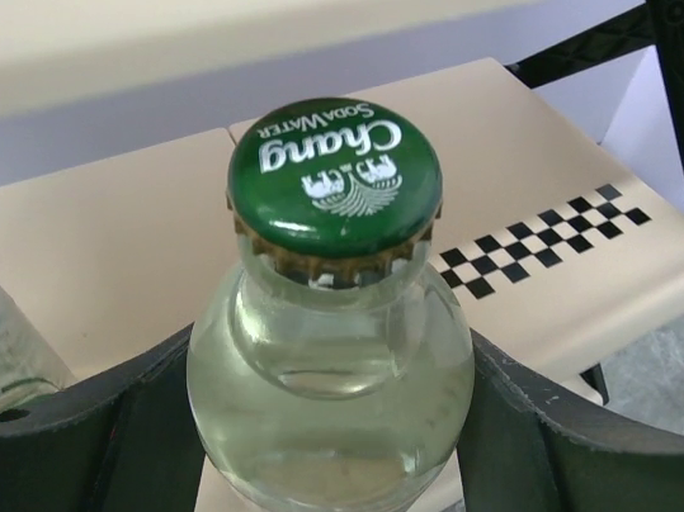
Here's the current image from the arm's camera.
Of the point at 173,510 and the point at 407,53, the one in front from the camera's view is the point at 173,510.
Straight-line distance, the point at 614,363 to the point at 561,439: 49.8cm.
The photo places the point at 561,439 at a depth of 6.4cm.
In the real scene, the point at 407,53 and the point at 623,345 are separated by 34.5cm, point to point.
The point at 295,62 sits 44.3cm from the camera.
